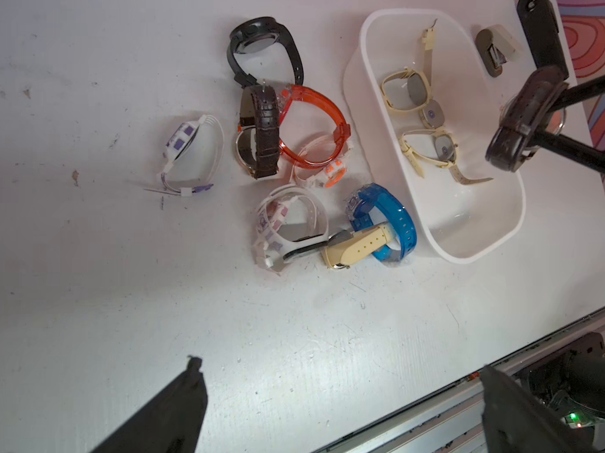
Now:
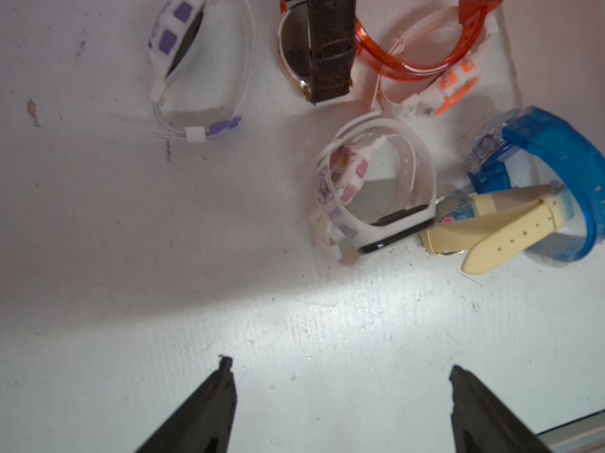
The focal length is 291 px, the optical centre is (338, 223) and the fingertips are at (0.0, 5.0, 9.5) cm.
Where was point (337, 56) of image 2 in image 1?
[270, 155]
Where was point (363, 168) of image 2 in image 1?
[285, 211]
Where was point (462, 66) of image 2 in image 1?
[335, 162]
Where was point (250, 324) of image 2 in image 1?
[208, 319]
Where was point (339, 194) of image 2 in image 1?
[271, 224]
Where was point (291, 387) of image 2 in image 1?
[237, 368]
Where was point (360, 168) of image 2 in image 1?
[283, 211]
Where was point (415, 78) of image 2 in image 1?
[313, 167]
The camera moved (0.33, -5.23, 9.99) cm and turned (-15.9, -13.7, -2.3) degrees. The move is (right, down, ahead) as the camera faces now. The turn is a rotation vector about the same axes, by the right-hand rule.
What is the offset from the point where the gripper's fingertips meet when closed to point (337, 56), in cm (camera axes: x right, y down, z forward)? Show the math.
Same point in image 1: (270, 155)
Lens distortion: small
Without the rotation = (270, 155) rotated by (15.9, 13.7, 2.3) degrees = (342, 63)
Shift in y = 63 - 56 = 7 px, too small to triangulate
Depth: about 11.9 cm
Right of the camera: about -0.1 cm
Down from the camera: about -6.4 cm
Offset = (right, down, depth) - fingertips = (-0.1, -6.4, 11.9) - (0.0, 5.0, 9.5) = (-0.1, -11.4, 2.4) cm
Would the fingertips close on that exact spot? no
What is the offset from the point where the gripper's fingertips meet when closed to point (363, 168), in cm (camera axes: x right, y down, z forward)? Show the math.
Same point in image 1: (285, 211)
Lens distortion: small
Without the rotation = (285, 211) rotated by (15.9, 13.7, 2.3) degrees = (357, 127)
Shift in y = 127 - 168 = -41 px
Pixels from centre = 127 - 223 = -96 px
Depth = (focal length * move down - pixels from centre * move ahead) / shift = (291 * (-5.23) - (-96) * 9.99) / (-41) = (-1521.93 - (-959.04)) / (-41) = -562.89 / (-41) = 13.7 cm
Right of the camera: about 1.2 cm
Down from the camera: about -2.4 cm
Offset = (right, down, depth) - fingertips = (1.2, -2.4, 13.7) - (0.0, 5.0, 9.5) = (1.2, -7.4, 4.2) cm
Would the fingertips close on that exact spot? no
